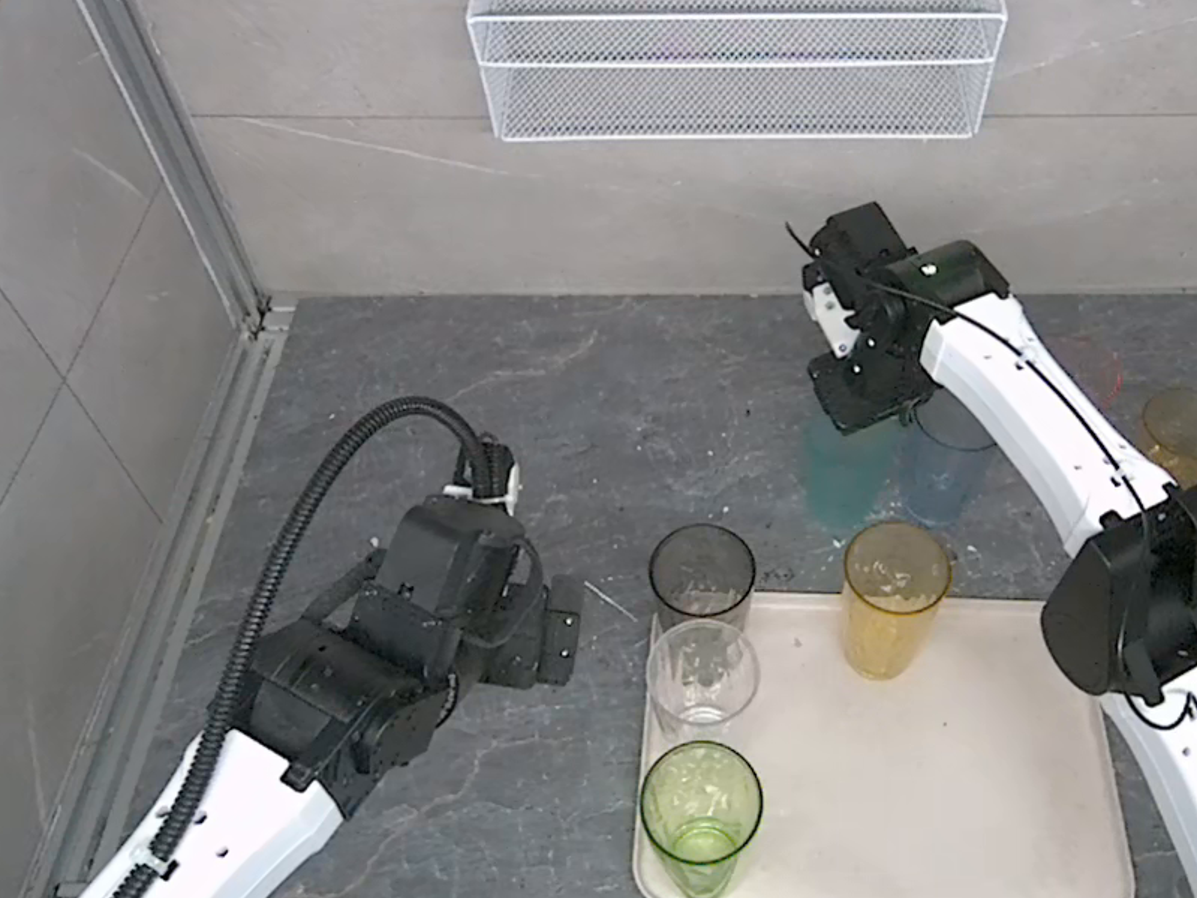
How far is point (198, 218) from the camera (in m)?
1.14
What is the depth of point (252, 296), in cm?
124.5
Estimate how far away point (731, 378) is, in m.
1.17
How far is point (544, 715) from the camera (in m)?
0.92
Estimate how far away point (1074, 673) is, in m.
0.69
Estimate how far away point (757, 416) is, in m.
1.13
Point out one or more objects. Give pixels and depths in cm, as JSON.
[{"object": "tall green tumbler glass", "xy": [701, 817], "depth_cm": 84.6}, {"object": "clear tumbler glass", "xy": [704, 672], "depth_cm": 87.0}, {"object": "dark grey tumbler glass", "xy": [697, 573], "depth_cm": 85.8}, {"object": "white wire mesh basket", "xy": [709, 62], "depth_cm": 95.8}]
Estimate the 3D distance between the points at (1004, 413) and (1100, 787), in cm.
37.5
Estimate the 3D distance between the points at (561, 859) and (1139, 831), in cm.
45.5
